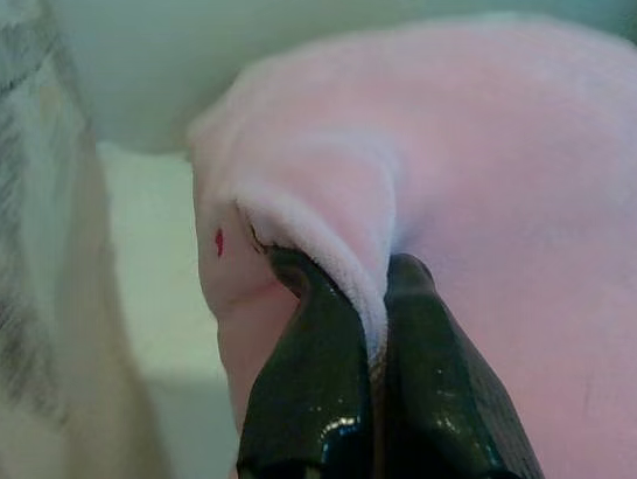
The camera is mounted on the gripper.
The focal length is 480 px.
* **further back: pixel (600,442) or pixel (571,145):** Pixel (571,145)
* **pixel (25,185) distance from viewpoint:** 16.1 inches
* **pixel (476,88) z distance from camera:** 5.4 inches
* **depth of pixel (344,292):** 2.8 inches
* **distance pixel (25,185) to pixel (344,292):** 16.8 inches
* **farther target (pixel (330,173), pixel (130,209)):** Pixel (130,209)
